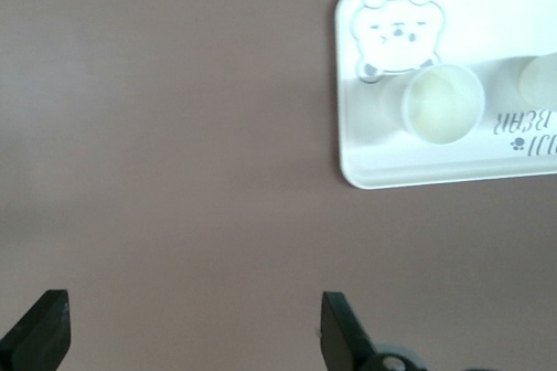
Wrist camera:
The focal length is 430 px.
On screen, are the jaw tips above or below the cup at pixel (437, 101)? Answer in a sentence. The jaw tips appear below the cup at pixel (437, 101) in the image.
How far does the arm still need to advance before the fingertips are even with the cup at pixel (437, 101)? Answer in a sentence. Ignoring sideways offset, the cup at pixel (437, 101) is ahead of the fingertips along the gripper's axis by 281 mm.
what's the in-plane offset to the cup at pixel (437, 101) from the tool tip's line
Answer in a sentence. Lining up the fingers on the cup at pixel (437, 101) means moving them 231 mm right and 91 mm up.
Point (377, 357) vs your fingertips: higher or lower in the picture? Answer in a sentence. Point (377, 357) is lower in the picture.
